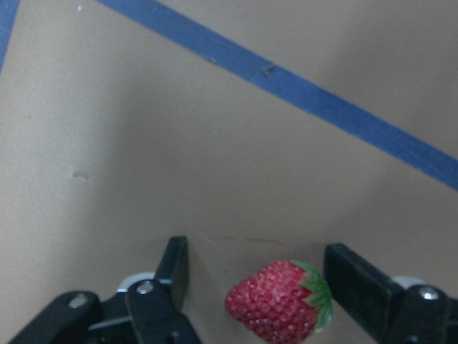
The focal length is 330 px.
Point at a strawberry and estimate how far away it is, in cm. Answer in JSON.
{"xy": [282, 302], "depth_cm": 12.1}
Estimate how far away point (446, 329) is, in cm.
9.3
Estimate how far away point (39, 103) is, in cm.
13.6
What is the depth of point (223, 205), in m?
0.139
